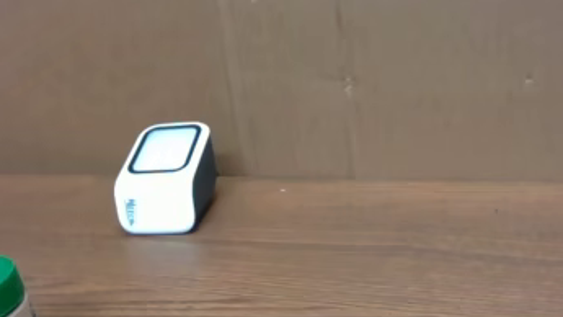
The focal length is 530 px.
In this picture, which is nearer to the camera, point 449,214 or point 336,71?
point 449,214

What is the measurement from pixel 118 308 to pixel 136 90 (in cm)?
35.7

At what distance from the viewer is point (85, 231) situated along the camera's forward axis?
612 mm

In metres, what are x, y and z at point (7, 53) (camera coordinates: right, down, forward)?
(-0.399, -0.152, 0.795)

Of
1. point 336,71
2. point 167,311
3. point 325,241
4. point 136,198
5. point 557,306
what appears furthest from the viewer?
point 336,71

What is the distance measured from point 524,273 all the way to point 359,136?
0.875 ft

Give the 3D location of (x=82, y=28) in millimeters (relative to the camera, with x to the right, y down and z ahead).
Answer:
(-264, -171, 727)

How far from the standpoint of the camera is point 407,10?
0.565 metres

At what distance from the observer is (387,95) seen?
1.986ft

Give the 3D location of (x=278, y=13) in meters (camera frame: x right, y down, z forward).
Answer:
(-0.003, -0.164, 0.618)

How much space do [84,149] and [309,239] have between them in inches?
17.38

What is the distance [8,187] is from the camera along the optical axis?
799mm

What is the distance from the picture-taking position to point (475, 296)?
0.403 meters

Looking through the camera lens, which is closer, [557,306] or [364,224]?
[557,306]

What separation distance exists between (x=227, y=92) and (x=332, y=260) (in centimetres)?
28.9

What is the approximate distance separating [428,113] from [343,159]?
118 mm

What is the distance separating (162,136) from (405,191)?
28.8 centimetres

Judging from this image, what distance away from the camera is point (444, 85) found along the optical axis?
578 mm

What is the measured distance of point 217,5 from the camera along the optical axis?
0.642 metres

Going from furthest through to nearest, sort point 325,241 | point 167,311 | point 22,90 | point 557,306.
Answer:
1. point 22,90
2. point 325,241
3. point 167,311
4. point 557,306

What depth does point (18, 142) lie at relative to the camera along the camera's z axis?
85.8 cm

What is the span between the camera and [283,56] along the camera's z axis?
63.5cm

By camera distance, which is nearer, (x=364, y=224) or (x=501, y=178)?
(x=364, y=224)
